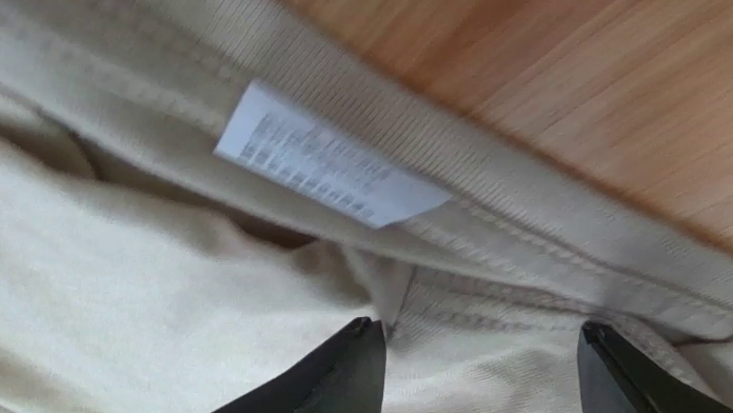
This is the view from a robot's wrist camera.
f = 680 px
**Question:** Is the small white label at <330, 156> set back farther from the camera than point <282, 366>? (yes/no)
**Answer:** no

